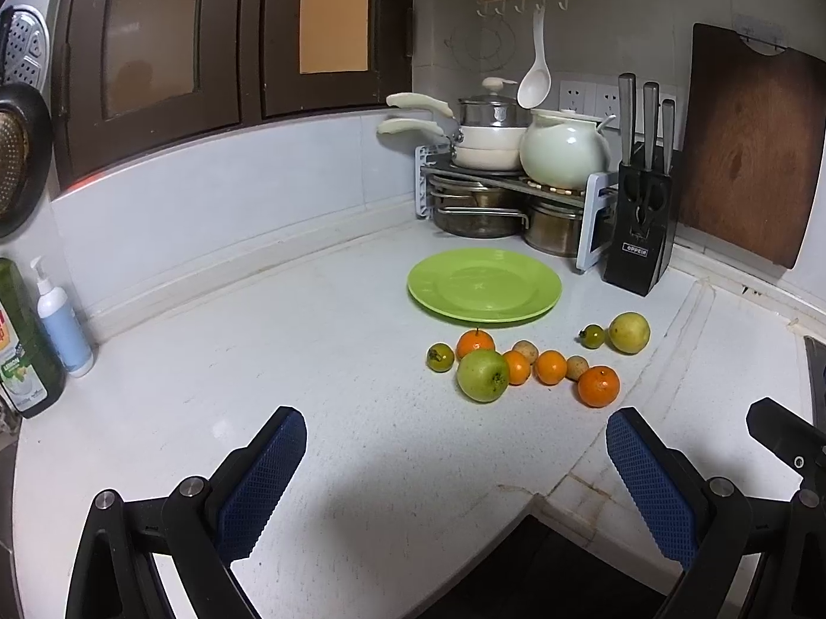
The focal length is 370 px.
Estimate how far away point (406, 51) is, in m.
0.688
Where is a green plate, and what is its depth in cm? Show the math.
Position in the image: (468, 285)
Opposite edges: (407, 285), (561, 285)
Size in pixels = 561 - 407 = 154 px
True size ≈ 22.2 cm
Distance = focal length × true size / size in pixels = 370 × 22.2 / 154 = 53.3 cm
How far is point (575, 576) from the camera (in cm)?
23.0
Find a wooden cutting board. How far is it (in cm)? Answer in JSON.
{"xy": [751, 148], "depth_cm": 42.5}
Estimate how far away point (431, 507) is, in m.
0.250
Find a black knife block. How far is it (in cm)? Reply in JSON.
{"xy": [649, 196], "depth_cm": 45.1}
